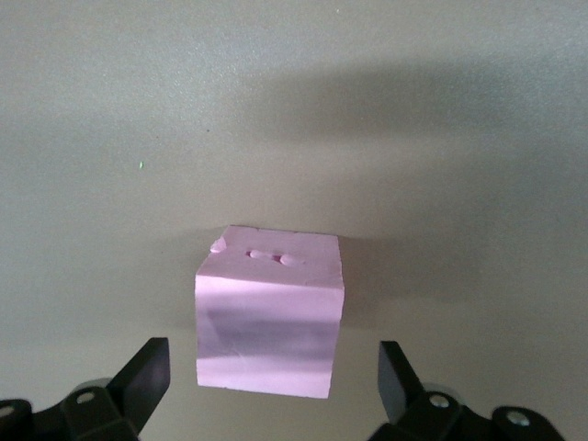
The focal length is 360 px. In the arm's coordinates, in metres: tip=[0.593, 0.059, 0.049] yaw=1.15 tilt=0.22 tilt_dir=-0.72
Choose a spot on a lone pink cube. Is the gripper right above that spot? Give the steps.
Lone pink cube: pixel (268, 312)
Spot straight below the gripper: (274, 359)
Gap right in the picture ~ -0.001 m
Gap up in the picture ~ 0.027 m
Picture right, in the arm's axes = (cos(yaw), sin(yaw)) = (cos(1.15), sin(1.15)) = (0.408, 0.913)
Picture up, in the arm's axes = (-sin(yaw), cos(yaw)) = (-0.913, 0.408)
Move = gap right * picture right + gap up * picture up = -0.001 * (0.408, 0.913) + 0.027 * (-0.913, 0.408) = (-0.025, 0.010) m
Goal = tip + move = (0.593, 0.059) + (-0.025, 0.010) = (0.568, 0.069) m
Length of the move = sqrt((-0.025)**2 + 0.010**2) = 0.027 m
Lined up (within 0.02 m)? 0.027 >= 0.02, so no
